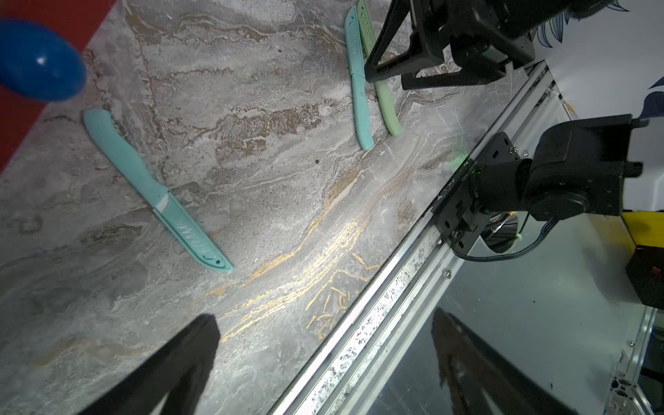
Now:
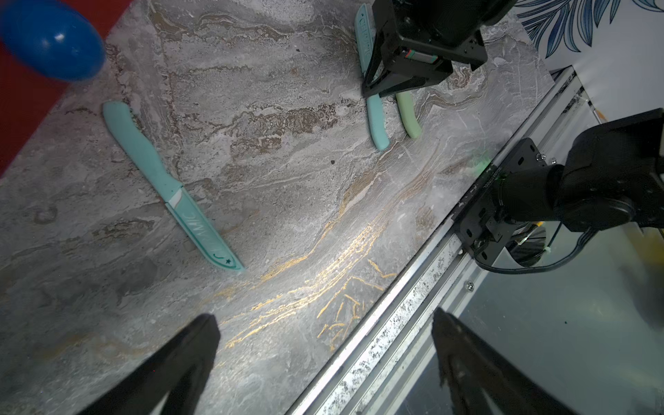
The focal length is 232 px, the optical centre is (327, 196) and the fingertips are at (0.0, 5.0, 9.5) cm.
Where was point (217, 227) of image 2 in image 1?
[205, 229]
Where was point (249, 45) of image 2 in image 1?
[230, 47]
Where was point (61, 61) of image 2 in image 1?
[44, 83]
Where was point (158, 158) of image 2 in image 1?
[142, 165]
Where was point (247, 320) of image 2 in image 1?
[238, 316]
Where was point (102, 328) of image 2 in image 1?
[96, 332]
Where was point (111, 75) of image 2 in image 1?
[89, 81]
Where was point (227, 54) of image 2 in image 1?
[209, 56]
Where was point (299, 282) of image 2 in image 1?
[287, 278]
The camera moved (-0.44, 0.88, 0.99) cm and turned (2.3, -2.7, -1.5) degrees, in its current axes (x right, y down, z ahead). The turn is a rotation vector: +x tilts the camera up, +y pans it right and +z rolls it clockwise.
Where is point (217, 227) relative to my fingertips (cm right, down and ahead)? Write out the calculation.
In image 1: (205, 229)
Lens distortion: small
Corrected for the turn = (205, 229) rotated by (-2.3, 2.7, 1.5) degrees = (217, 235)
Disparity in y = 235 - 227 = 8 px, too small to triangulate
Depth: about 21.0 cm
Right of the camera: about -10.0 cm
Down from the camera: about 2.6 cm
Offset = (right, down, depth) - fingertips = (-10.0, 2.6, 21.0) - (0.0, 5.0, 9.5) = (-10.0, -2.4, 11.5) cm
Would closing now pinch that exact spot? no
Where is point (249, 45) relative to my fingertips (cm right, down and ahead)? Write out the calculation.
In image 1: (230, 47)
Lens distortion: small
Corrected for the turn = (230, 47) rotated by (-2.3, 2.7, 1.5) degrees = (248, 60)
Disparity in y = 60 - 45 = 15 px
Pixels from centre = 60 - 196 = -136 px
Depth = (focal length * move down - pixels from centre * move ahead) / disparity = (232 * 0.88 - (-136) * 0.99) / 15 = (204.16 - (-134.64)) / 15 = 338.8 / 15 = 22.6 cm
Right of the camera: about -7.6 cm
Down from the camera: about -13.7 cm
Offset = (right, down, depth) - fingertips = (-7.6, -13.7, 22.6) - (0.0, 5.0, 9.5) = (-7.6, -18.7, 13.1) cm
Would closing now pinch that exact spot? no
